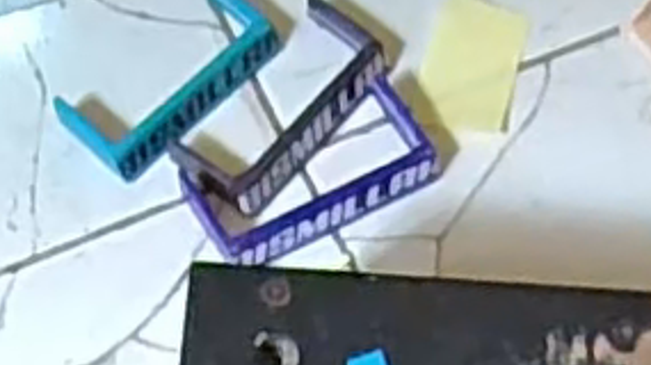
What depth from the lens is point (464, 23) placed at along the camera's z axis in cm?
65.4

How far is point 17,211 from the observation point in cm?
60.8

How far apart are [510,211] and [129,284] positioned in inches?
6.88

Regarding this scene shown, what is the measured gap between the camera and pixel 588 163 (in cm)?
62.6

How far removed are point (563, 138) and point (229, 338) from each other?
9.65 inches

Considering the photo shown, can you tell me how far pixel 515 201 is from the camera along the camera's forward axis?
24.28 inches

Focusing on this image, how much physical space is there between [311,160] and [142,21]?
115 millimetres

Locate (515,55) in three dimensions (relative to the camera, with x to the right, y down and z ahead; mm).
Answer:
(90, -61, 646)

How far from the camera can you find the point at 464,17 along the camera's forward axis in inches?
25.82

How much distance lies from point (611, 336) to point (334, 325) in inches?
3.47

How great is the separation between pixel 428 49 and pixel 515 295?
8.85 inches

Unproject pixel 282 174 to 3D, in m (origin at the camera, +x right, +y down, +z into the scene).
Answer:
(-0.020, -0.004, 0.608)

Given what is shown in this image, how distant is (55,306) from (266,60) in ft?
0.51

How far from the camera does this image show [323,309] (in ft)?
1.46

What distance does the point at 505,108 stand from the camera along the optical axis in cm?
63.2

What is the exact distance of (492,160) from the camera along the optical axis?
2.041ft

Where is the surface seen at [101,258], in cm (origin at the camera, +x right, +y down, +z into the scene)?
(-10.1, 3.5, 59.6)

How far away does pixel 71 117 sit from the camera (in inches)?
24.43
